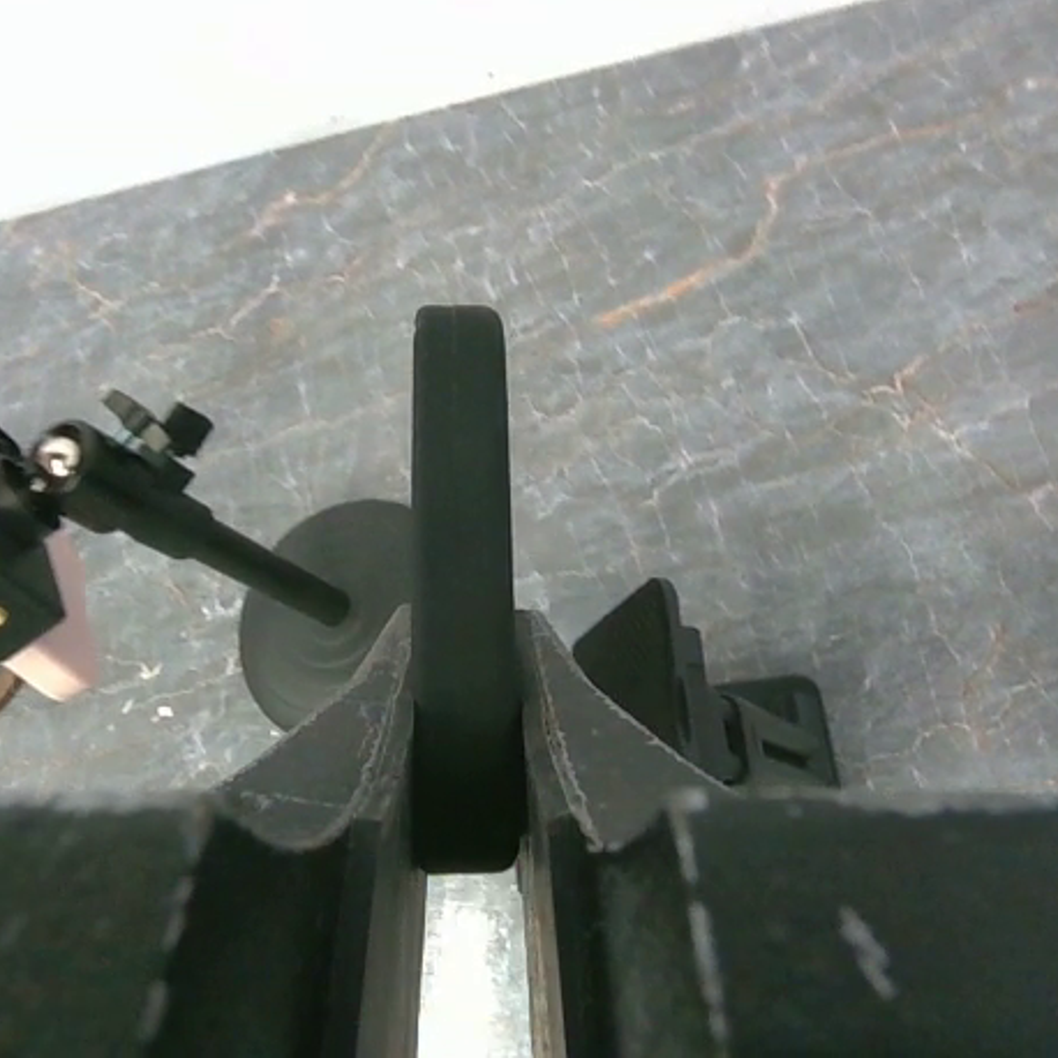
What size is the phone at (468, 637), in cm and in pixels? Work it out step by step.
Actual size ≈ 7.3 cm
Opposite edges: (468, 306), (468, 872)
Apparent size = 872 - 306 = 566 px
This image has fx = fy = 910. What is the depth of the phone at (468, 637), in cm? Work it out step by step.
Distance = focal length × actual size / apparent size = 910 × 7.3 / 566 = 11.7 cm
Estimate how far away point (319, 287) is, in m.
0.502
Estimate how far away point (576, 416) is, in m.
0.411
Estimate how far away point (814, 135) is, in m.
0.424
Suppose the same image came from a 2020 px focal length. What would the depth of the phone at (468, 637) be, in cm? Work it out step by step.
Distance = focal length × actual size / apparent size = 2020 × 7.3 / 566 = 26.1 cm
